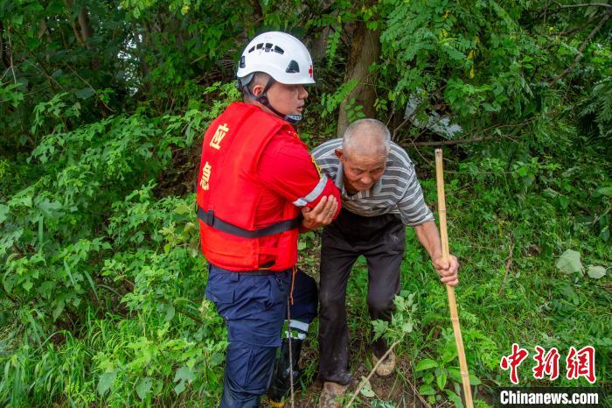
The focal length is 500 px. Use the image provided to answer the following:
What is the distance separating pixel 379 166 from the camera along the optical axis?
2564mm

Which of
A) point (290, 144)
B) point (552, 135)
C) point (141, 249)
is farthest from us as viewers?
point (552, 135)

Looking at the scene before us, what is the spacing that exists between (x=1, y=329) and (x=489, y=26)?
4.35 meters

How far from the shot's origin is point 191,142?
3.80m

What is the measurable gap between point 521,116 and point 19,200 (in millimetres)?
4201

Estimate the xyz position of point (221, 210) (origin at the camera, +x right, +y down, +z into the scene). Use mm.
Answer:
(-421, 33, 2482)

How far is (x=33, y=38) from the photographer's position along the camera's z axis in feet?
15.5

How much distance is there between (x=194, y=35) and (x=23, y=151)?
91.2 inches

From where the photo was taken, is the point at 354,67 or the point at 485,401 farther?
the point at 354,67

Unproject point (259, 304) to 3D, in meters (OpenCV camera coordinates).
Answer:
(-0.24, 0.52, 2.60)

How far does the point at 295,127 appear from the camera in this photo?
598 cm

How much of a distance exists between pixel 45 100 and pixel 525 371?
4.99m

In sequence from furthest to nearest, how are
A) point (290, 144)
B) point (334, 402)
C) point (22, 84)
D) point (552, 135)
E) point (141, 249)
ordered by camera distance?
point (552, 135)
point (22, 84)
point (141, 249)
point (334, 402)
point (290, 144)

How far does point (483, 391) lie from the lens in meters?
3.45

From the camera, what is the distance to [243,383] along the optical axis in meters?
2.61

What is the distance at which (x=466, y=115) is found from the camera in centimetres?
409

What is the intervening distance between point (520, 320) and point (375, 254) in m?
1.67

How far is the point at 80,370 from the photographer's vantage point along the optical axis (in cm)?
339

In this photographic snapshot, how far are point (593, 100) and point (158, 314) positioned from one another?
373cm

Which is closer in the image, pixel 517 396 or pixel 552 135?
pixel 517 396

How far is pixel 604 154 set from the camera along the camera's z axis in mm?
4875

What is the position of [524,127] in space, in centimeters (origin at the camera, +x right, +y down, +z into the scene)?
(211, -74, 481)

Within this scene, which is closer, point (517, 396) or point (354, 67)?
point (517, 396)
